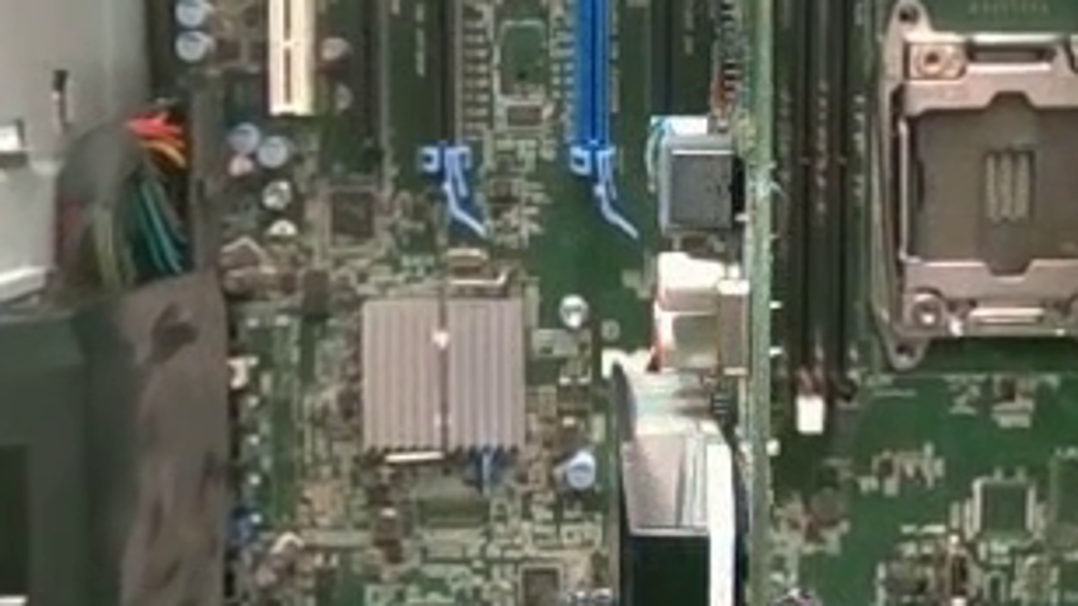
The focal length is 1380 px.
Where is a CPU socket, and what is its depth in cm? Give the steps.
Position in the image: (1009, 215)
Edge pixels: (1009, 33), (1009, 338)
Apparent span = 338 - 33 = 305 px
Actual span ≈ 8.5 cm
Depth = focal length × actual span / apparent span = 1380 × 8.5 / 305 = 38.5 cm
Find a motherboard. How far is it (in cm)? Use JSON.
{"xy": [1037, 75], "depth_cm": 38.0}
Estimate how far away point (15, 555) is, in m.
0.259
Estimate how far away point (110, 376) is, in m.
0.283
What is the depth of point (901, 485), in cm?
39.1
